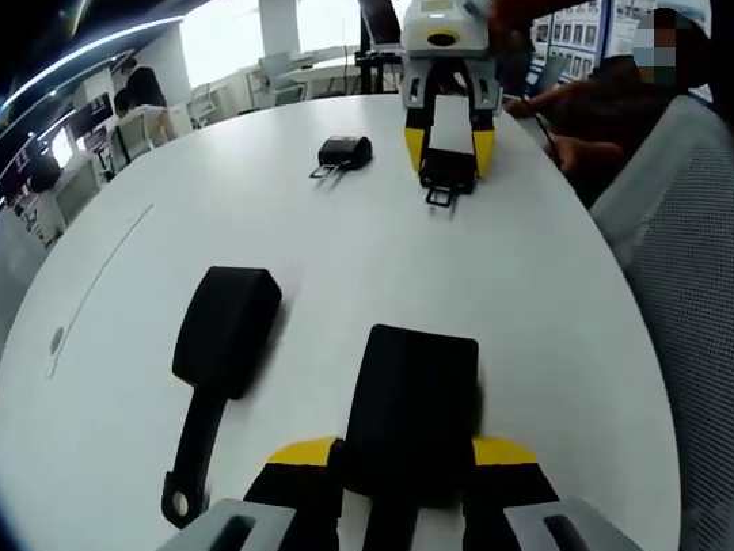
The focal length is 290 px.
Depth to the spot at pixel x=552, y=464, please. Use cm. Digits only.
9.2
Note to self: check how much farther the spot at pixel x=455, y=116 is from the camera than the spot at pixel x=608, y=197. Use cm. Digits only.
21.2
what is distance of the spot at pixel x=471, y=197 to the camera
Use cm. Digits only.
23.8
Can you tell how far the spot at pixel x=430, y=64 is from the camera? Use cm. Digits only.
22.0
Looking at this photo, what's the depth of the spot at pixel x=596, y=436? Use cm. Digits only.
9.5
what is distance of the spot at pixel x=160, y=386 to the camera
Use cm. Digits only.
14.3
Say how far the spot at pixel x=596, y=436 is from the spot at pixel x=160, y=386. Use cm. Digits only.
26.1
